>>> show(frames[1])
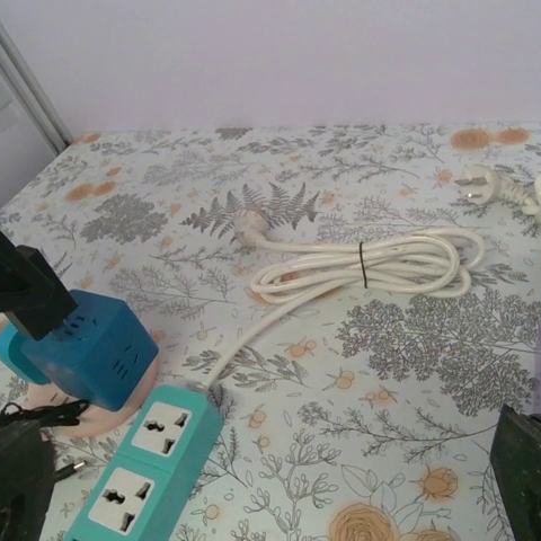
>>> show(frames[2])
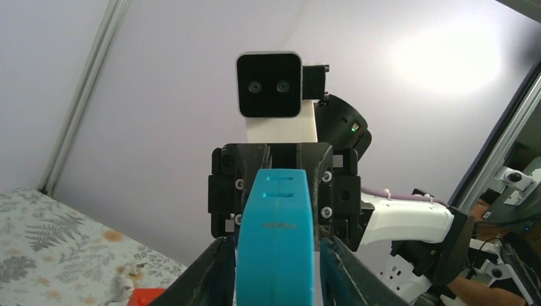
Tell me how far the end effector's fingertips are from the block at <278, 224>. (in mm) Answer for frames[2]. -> 34 millimetres
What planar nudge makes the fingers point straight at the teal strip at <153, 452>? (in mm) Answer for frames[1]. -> Left: 84 millimetres, down: 168 millimetres
